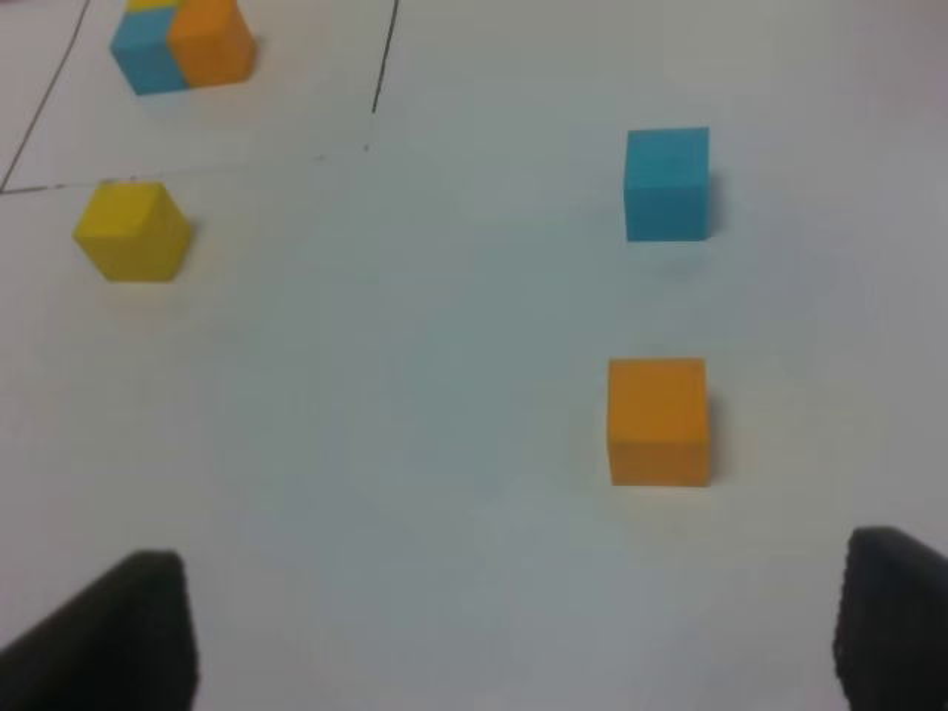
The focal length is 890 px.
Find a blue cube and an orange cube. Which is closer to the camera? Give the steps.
Blue cube: at (667, 181), depth ~ 43.4 cm
Orange cube: at (659, 422), depth ~ 35.9 cm
Compare the depths: 35.9 < 43.4
Closer: orange cube
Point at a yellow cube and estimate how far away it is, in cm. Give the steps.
Position in the image: (135, 228)
Opposite edges: (132, 182), (132, 282)
Size in the image = 282 - 182 = 100 px
Real size ~ 5.5 cm
Depth = focal length * real size / size in the image = 890 * 5.5 / 100 = 49.0 cm
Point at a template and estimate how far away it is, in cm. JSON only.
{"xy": [179, 45], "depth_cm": 59.5}
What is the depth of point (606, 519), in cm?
37.8
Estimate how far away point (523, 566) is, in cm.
37.1
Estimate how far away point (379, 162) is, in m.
0.542
